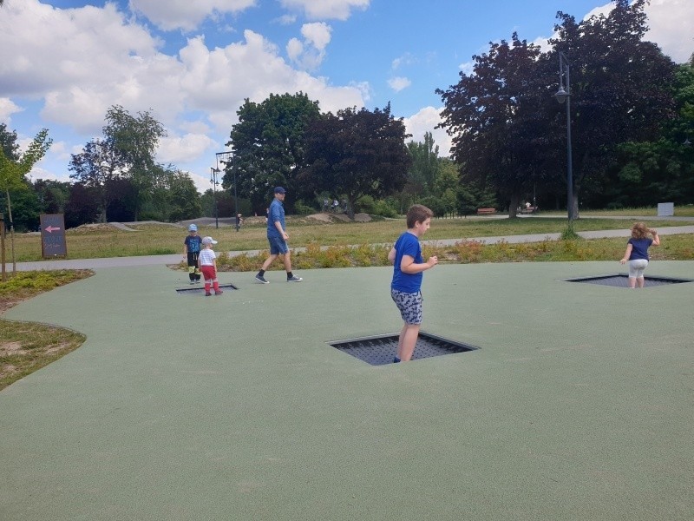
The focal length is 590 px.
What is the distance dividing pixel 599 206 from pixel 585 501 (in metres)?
63.4

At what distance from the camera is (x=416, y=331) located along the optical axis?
16.9 ft

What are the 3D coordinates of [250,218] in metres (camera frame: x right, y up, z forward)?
(-9.51, 4.14, 58.12)

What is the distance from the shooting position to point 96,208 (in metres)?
65.1

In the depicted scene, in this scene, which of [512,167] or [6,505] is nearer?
[6,505]

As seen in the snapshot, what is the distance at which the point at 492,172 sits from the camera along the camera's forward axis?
3872cm

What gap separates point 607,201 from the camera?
59938 mm

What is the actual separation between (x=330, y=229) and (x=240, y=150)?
97.1 feet

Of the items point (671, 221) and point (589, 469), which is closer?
point (589, 469)

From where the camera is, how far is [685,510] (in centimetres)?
255

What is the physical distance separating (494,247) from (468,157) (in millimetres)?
24073

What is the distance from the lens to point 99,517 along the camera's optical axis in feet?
8.70

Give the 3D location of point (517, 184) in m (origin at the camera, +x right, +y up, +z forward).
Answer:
(10.98, 4.89, 38.06)

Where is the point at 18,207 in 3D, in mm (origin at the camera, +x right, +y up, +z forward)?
(-33755, 5485, 60750)

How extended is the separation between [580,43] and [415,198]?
137ft

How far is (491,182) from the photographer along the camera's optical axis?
40.3 meters

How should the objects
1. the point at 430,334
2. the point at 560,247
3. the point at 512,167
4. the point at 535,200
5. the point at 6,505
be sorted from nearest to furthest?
1. the point at 6,505
2. the point at 430,334
3. the point at 560,247
4. the point at 512,167
5. the point at 535,200

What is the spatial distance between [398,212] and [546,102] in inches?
1733

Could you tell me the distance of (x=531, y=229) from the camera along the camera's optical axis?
26.4m

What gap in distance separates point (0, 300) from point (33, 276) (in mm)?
3182

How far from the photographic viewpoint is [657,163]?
54250 millimetres

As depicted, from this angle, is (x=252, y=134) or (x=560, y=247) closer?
(x=560, y=247)

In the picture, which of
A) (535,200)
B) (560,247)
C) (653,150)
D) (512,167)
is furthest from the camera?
(535,200)
